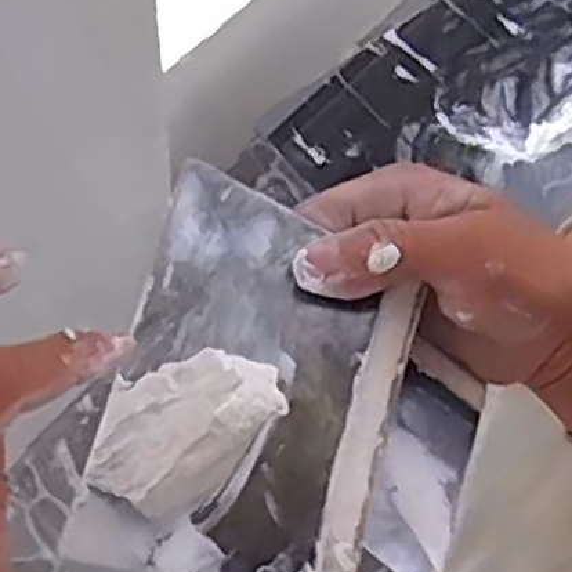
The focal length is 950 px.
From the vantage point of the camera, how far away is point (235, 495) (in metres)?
0.311

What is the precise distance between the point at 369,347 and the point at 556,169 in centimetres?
57.6

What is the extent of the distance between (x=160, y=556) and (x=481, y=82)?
693 millimetres

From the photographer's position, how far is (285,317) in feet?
1.109

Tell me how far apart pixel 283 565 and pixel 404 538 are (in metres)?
0.059

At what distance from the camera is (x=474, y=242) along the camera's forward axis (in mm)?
331

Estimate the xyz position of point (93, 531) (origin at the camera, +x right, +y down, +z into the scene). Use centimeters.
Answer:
(-6.1, 7.7, 29.4)

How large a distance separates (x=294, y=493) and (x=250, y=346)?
0.175ft

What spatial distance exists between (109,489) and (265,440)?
5.5cm

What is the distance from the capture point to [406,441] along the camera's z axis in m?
0.363

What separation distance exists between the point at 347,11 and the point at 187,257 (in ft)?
2.918

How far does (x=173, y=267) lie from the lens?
0.333 meters

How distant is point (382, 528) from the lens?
1.118ft

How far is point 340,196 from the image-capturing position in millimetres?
358

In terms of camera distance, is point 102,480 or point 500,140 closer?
point 102,480

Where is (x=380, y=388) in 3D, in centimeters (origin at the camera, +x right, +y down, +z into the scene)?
(3.3, 3.7, 33.7)

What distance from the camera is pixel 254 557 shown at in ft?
1.005

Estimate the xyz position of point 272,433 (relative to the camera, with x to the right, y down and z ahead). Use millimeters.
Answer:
(-4, 50, 320)

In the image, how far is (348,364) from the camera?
33.9cm

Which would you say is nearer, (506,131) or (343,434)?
(343,434)

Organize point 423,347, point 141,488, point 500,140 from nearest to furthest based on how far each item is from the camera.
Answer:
point 141,488 < point 423,347 < point 500,140

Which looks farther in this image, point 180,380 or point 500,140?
point 500,140

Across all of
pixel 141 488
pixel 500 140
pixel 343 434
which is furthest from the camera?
pixel 500 140
